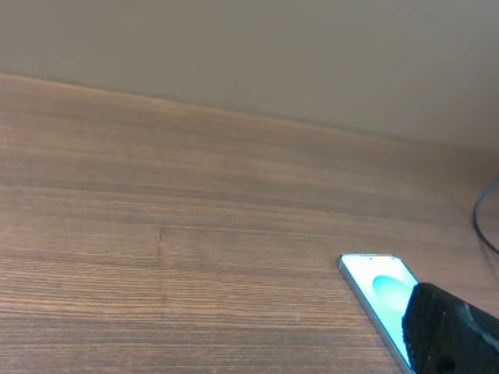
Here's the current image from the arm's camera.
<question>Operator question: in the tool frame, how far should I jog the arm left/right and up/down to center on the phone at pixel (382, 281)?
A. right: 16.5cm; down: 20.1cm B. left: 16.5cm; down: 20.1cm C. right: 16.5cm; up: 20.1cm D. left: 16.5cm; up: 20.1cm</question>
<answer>A</answer>
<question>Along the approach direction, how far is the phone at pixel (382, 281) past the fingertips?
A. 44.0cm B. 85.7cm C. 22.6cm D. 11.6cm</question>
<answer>C</answer>
